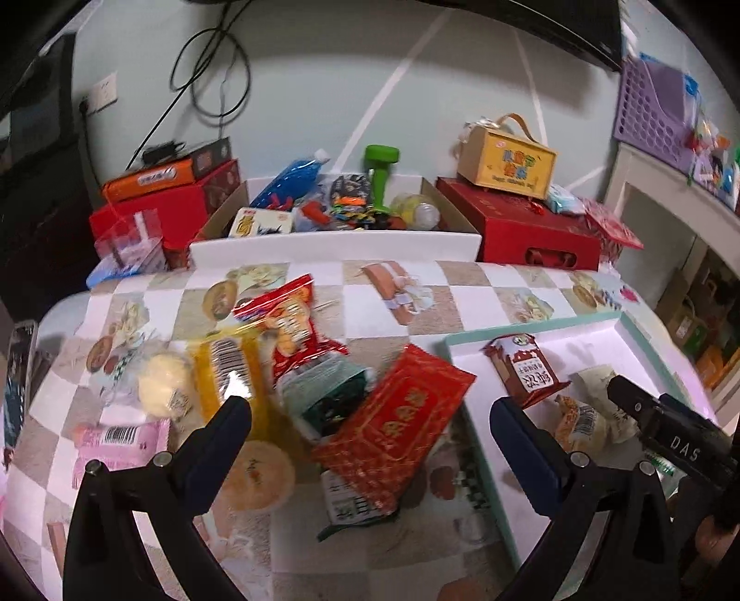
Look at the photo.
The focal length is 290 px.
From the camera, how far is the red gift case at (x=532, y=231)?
about 433 millimetres
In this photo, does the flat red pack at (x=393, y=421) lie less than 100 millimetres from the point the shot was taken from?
no
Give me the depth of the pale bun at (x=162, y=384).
about 171 millimetres
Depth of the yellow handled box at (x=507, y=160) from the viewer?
about 483 millimetres
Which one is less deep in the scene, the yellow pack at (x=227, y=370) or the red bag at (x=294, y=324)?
the yellow pack
